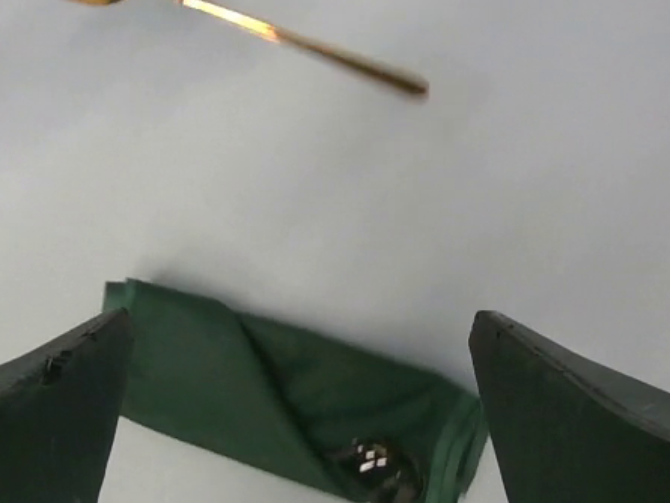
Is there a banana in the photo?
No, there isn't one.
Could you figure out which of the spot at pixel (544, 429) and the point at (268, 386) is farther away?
Comparing the spot at pixel (544, 429) with the point at (268, 386), the object at greater depth is the point at (268, 386).
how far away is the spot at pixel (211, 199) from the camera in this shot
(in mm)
The spot at pixel (211, 199) appears at a camera distance of 422 millimetres.
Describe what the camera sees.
A folded dark green cloth lies on a plain, pale surface between two dark gripper fingers, with a small shiny dark object at its lower part. Near the top is part of a thin, shiny gold-coloured object that looks like a handle.
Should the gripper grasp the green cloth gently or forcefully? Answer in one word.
Gently
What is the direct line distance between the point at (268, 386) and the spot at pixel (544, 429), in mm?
Going straight from the point at (268, 386) to the spot at pixel (544, 429) covers 286 millimetres.
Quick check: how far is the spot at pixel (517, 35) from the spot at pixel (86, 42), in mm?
The distance separating the spot at pixel (517, 35) and the spot at pixel (86, 42) is roughly 330 millimetres.
